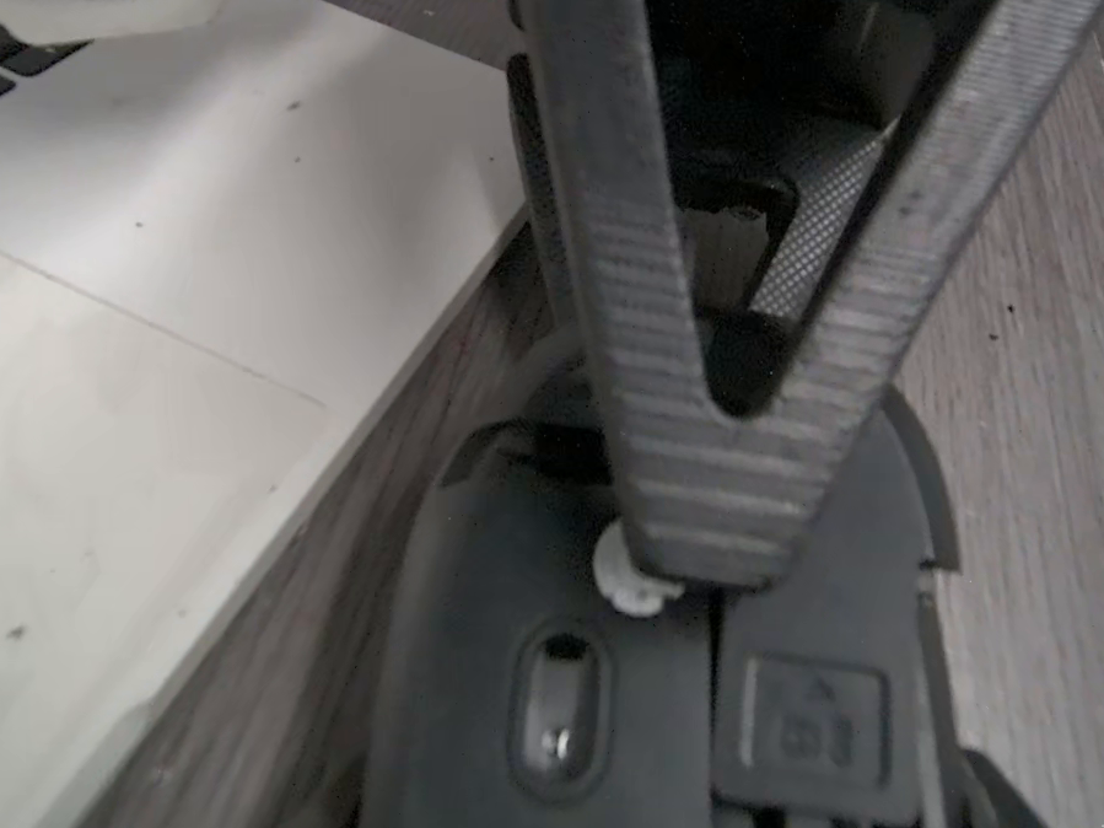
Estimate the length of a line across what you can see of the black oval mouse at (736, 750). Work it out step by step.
Real size ~ 5.6 cm
Endpoints: (372, 750), (954, 750)
Apparent size = 954 - 372 = 582 px
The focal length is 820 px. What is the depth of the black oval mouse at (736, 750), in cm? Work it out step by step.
Depth = focal length * real size / apparent size = 820 * 5.6 / 582 = 7.9 cm
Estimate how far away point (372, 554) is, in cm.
11.8
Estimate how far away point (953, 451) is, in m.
0.153
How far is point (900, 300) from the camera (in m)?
0.080
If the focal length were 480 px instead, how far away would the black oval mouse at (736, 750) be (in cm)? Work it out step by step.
Depth = focal length * real size / apparent size = 480 * 5.6 / 582 = 4.6 cm
